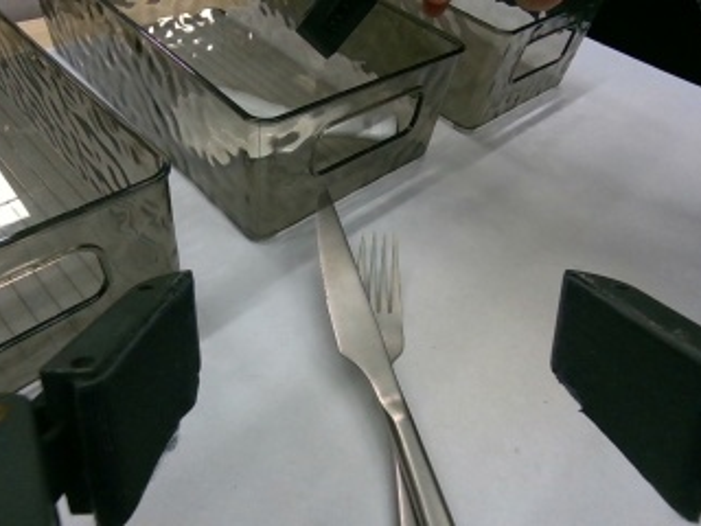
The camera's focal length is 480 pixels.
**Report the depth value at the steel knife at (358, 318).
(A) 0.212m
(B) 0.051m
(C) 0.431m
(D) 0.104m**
(A)

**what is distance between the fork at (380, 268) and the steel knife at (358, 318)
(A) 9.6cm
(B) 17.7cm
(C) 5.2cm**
(C)

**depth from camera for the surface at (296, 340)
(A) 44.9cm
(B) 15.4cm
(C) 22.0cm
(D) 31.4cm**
(C)

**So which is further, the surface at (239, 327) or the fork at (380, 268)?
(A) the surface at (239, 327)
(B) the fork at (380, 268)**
(B)

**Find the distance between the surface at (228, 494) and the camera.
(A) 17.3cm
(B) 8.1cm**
(A)

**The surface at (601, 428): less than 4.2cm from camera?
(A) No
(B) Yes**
(A)

